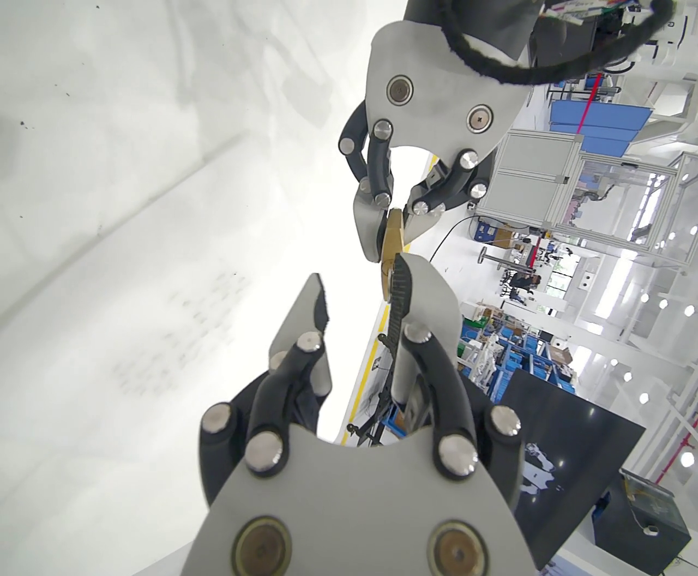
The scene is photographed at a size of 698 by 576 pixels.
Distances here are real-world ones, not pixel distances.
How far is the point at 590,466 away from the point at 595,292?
19.885 feet

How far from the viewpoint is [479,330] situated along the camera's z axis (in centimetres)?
451.1

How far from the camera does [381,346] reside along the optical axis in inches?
95.07

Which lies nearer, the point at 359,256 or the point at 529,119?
the point at 359,256

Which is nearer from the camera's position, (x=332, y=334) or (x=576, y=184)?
(x=332, y=334)

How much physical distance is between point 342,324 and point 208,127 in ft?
1.143

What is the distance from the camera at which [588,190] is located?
8.464 feet

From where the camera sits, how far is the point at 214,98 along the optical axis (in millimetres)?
202

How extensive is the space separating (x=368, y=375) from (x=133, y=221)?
8.088ft

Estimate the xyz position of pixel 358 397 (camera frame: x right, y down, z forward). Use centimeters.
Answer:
(2.9, 114.1, 239.4)

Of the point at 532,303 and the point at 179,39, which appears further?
the point at 532,303

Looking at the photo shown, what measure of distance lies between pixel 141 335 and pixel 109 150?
15.1 centimetres

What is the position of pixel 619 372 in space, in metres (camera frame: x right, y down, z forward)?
(5.622, 2.108, 5.200)

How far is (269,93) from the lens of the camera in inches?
9.24

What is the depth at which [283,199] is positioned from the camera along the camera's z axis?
11.26 inches

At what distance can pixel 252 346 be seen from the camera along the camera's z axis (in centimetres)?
32.1

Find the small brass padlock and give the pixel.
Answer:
[391, 252]

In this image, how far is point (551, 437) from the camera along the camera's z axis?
5.672 ft
